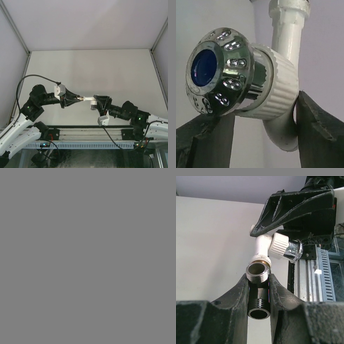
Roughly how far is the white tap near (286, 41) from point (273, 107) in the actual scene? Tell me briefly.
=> Estimated: 4.5 cm.
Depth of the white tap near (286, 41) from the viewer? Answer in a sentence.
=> I'd say 13.8 cm.
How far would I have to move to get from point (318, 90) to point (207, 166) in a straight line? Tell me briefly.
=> Looks like 71.9 cm.
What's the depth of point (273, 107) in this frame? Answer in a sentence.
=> The camera is 11.6 cm from point (273, 107).
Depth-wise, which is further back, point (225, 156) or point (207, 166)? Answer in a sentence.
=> Point (225, 156) is the farther one.
